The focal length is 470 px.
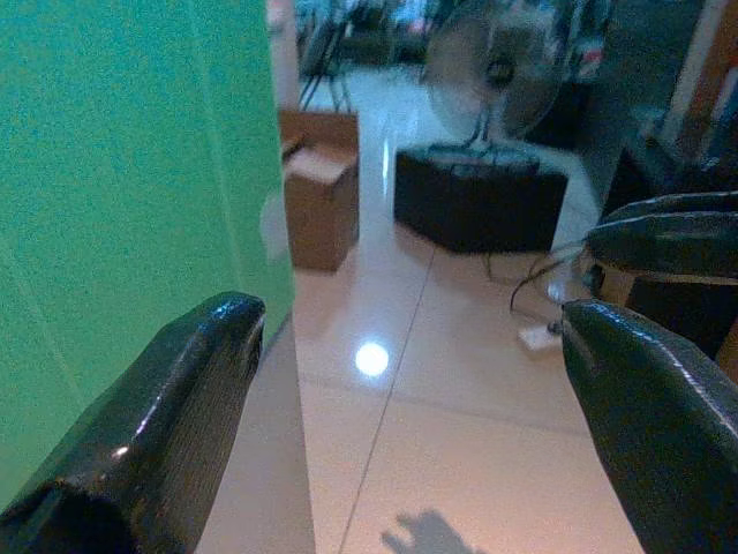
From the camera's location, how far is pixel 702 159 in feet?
3.013

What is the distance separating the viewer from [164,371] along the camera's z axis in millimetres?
68

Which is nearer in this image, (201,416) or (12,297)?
(201,416)

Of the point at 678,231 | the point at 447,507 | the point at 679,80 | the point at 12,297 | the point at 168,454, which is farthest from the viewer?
the point at 679,80

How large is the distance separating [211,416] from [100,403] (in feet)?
0.053

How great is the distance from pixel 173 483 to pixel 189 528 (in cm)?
1.2

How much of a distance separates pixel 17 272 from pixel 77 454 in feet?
0.390

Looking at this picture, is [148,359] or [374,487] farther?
[374,487]

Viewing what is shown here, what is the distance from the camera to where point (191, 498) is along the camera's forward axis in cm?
6.9

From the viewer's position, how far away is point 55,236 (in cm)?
15.6

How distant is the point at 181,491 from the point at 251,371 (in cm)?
3.1

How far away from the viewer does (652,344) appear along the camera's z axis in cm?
7.7

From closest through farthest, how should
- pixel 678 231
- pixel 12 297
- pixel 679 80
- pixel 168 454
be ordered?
pixel 168 454
pixel 12 297
pixel 678 231
pixel 679 80

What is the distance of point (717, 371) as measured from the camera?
70mm

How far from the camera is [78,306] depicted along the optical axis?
169 millimetres

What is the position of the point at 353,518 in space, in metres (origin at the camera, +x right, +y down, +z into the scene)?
(-0.036, 0.438, 0.855)

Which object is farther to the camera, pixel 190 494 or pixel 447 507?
pixel 447 507

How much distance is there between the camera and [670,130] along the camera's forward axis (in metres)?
1.073

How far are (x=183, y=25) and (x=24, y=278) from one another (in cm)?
12.8

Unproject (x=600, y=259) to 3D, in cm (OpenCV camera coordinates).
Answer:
(9.8, -0.9, 20.1)

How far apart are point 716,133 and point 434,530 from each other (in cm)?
104.3

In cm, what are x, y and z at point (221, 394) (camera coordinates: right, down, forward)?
(-2.5, 1.9, 7.8)

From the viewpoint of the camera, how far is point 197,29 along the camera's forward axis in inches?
8.43
